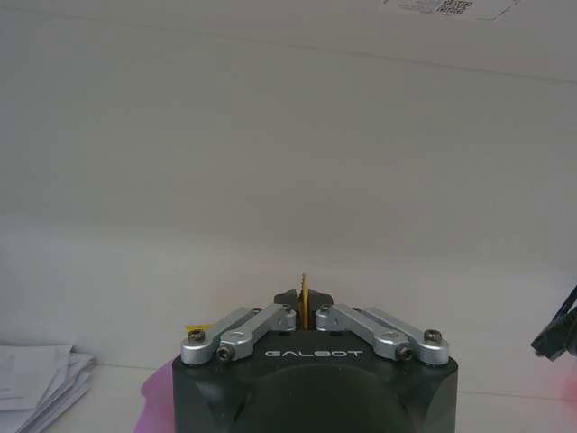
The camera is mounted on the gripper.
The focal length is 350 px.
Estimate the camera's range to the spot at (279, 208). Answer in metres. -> Looks like 0.372 metres.
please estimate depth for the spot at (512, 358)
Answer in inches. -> Depth: 16.4 inches.
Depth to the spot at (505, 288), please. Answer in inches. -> Close to 15.6 inches.
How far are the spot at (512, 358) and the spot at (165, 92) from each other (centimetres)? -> Estimated: 48.8 centimetres.
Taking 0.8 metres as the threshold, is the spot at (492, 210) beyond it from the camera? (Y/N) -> N
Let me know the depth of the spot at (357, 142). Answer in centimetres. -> 35.3 centimetres or so.
